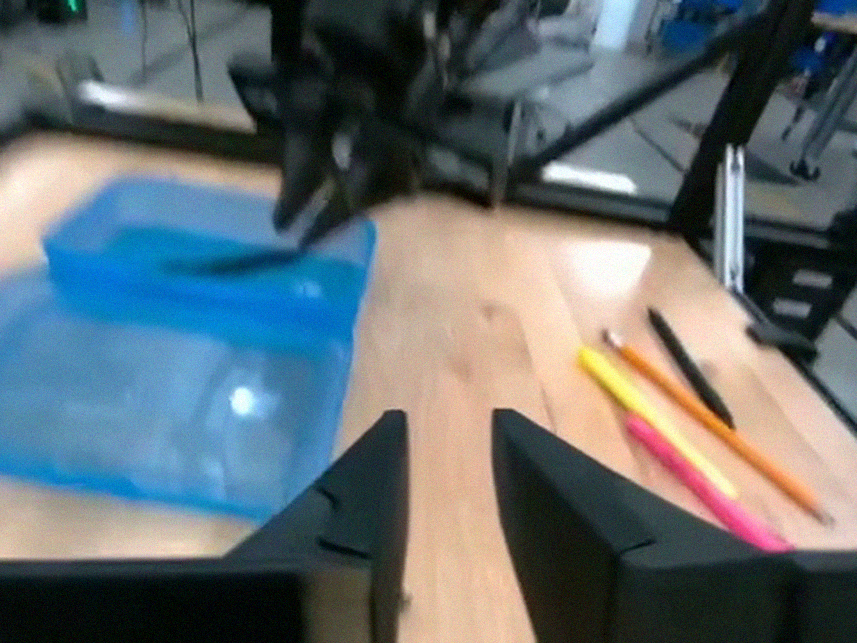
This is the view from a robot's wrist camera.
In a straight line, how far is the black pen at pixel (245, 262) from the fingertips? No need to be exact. 37 centimetres.
